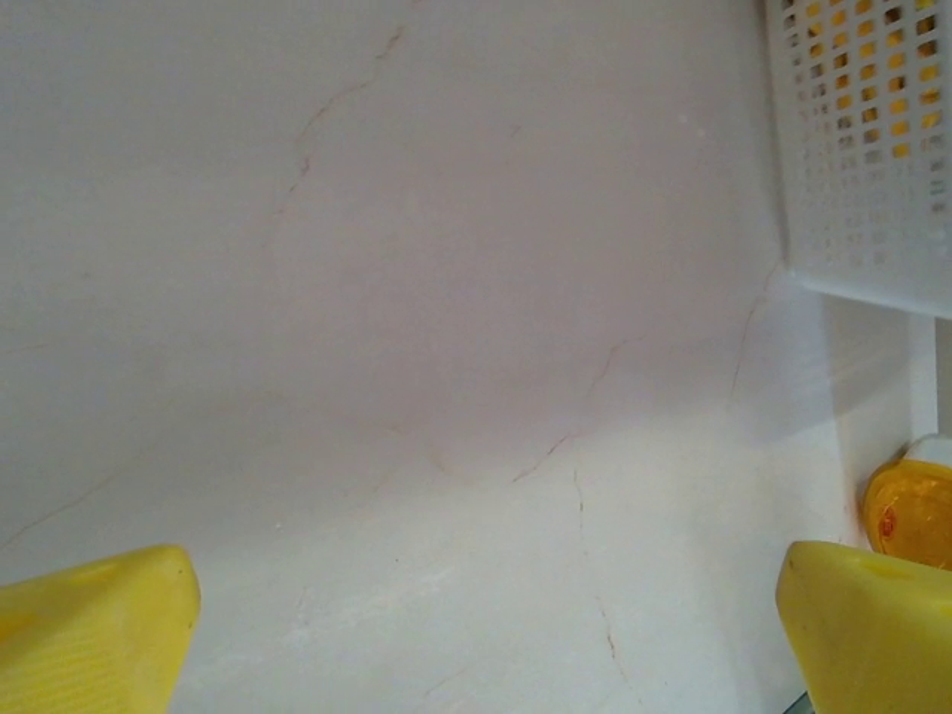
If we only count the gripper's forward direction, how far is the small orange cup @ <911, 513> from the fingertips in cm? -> about 25.2 cm
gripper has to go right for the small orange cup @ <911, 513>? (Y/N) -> Y
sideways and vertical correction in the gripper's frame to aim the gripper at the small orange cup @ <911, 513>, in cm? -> right by 30.3 cm; down by 20.5 cm
